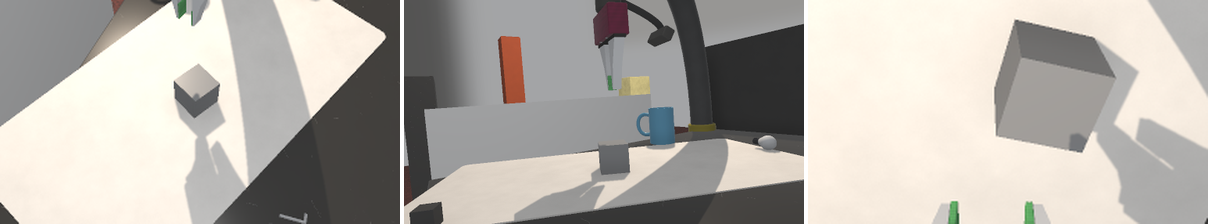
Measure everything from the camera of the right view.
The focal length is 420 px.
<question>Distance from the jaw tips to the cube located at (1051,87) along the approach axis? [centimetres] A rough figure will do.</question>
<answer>10cm.</answer>
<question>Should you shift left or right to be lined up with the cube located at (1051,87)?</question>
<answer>Right.</answer>
